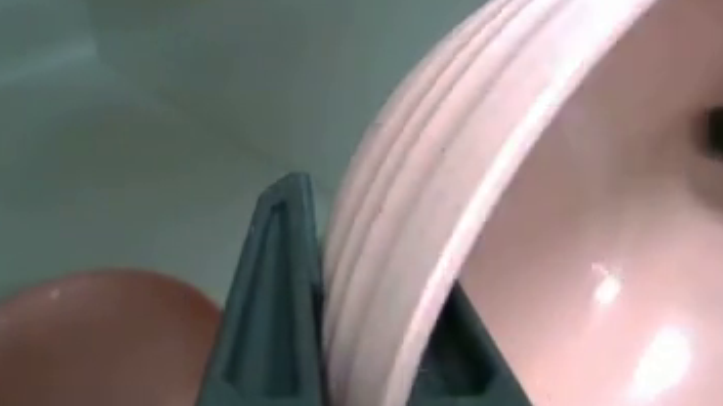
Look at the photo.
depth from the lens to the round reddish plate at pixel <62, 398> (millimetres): 336
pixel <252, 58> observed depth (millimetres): 493
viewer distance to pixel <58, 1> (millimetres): 599
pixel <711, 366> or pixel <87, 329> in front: pixel <711, 366>
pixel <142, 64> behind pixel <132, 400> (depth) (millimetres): 250
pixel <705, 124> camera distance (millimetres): 171
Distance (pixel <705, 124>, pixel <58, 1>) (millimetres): 583
